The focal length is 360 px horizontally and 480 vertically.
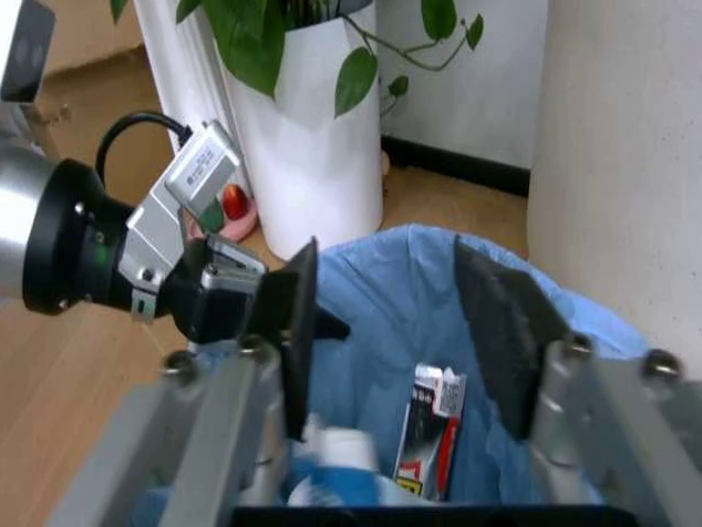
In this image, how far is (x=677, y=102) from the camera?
0.299 meters

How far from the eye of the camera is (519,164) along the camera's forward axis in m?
0.970

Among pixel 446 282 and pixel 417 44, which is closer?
pixel 446 282

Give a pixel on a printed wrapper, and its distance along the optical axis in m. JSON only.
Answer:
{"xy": [434, 430], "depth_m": 0.288}

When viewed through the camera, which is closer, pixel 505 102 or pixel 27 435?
pixel 27 435

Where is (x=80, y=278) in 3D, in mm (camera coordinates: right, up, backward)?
(-157, -7, -204)

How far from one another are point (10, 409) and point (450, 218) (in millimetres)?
1057

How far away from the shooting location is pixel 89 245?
0.200 m

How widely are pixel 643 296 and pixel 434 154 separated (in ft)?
2.682

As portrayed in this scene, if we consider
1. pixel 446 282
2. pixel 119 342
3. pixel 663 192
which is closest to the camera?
pixel 446 282

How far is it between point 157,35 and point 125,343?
24.65 inches

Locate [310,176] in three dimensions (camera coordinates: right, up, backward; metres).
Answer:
(-0.091, 0.149, -0.811)

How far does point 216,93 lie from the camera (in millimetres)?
1016

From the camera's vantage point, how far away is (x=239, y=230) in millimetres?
1019

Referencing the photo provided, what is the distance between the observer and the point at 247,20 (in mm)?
570

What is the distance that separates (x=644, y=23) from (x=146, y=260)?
1.357 feet

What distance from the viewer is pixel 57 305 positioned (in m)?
0.207

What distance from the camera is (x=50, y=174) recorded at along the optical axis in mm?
192

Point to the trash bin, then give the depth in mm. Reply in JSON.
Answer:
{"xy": [385, 296], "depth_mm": 282}
